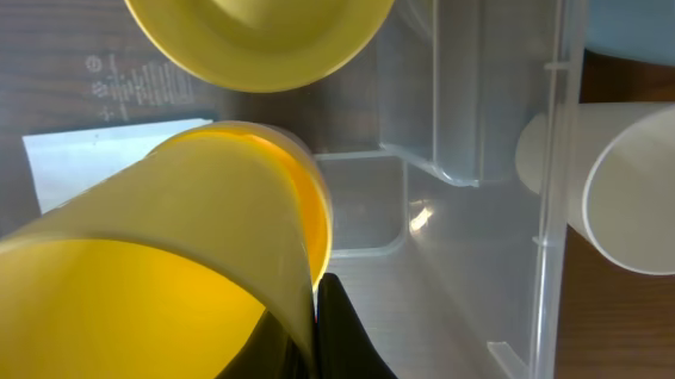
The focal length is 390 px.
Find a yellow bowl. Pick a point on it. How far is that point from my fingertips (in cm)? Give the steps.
Where the fingertips would meet: pixel (305, 306), depth ~ 9.5 cm
Yellow bowl: pixel (260, 17), depth ~ 20.4 cm
Ahead = object depth - fingertip depth = 20.4 - 9.5 = 10.9 cm
Right of the fingertips ~ -2.4 cm
Down from the fingertips ~ -11.2 cm
Straight-line distance = sqrt(ahead**2 + right**2 + down**2) = sqrt(10.9**2 + (-2.4)**2 + (-11.2)**2) = 15.8 cm
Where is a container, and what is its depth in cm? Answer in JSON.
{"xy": [45, 68], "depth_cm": 23.1}
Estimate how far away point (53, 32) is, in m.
0.226
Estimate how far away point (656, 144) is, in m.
0.192
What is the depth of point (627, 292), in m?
0.264
